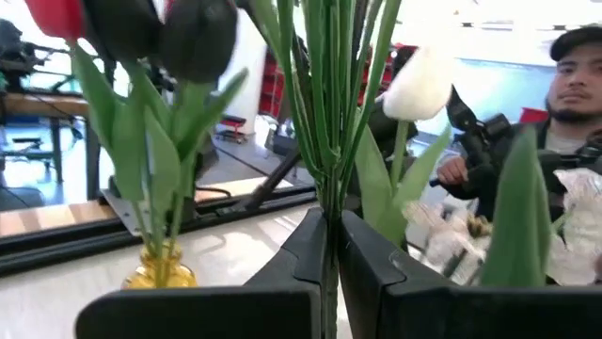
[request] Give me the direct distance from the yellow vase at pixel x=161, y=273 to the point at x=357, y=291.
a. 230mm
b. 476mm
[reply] a.
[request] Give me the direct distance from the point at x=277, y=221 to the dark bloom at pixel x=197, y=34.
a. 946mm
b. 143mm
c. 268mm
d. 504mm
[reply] d.
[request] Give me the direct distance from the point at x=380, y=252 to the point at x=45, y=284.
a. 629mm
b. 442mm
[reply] b.
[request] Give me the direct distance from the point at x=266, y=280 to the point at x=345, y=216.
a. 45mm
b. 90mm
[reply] a.
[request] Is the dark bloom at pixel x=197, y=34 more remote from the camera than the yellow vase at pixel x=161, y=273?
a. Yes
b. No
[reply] b.
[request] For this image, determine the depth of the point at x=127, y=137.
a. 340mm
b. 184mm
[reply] b.
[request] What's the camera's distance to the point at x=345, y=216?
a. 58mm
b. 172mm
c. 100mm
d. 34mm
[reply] c.
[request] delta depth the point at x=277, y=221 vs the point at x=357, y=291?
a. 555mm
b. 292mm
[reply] a.
